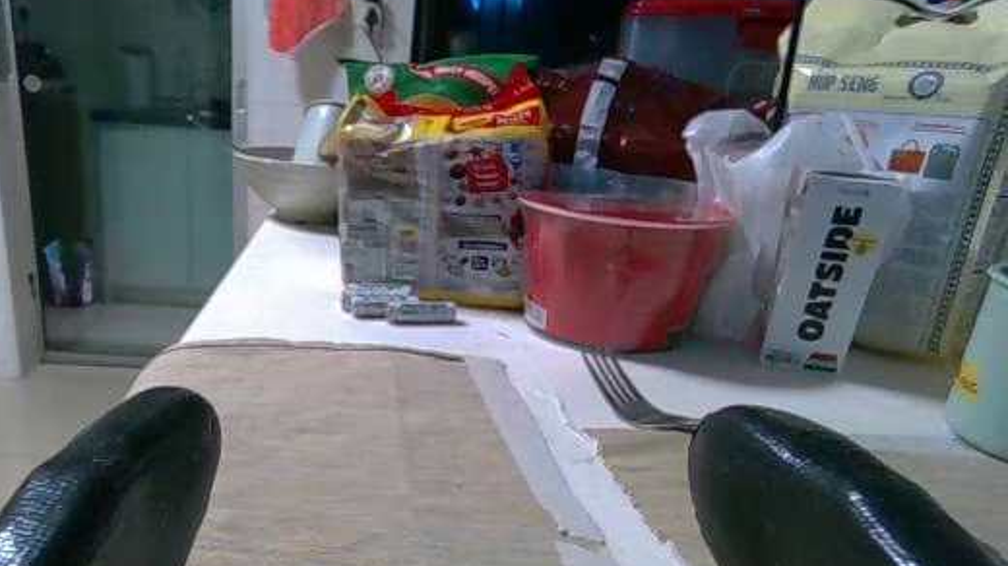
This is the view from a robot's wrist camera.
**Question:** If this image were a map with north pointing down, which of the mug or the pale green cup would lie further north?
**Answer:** the pale green cup

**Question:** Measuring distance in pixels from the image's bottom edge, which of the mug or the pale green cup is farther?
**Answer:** the mug

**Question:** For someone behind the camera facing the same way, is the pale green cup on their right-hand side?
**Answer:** yes

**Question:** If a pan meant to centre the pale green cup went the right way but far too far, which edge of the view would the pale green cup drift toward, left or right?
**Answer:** left

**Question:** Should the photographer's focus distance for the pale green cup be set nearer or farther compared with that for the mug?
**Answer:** nearer

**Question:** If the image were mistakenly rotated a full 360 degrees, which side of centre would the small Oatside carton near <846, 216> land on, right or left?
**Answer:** right

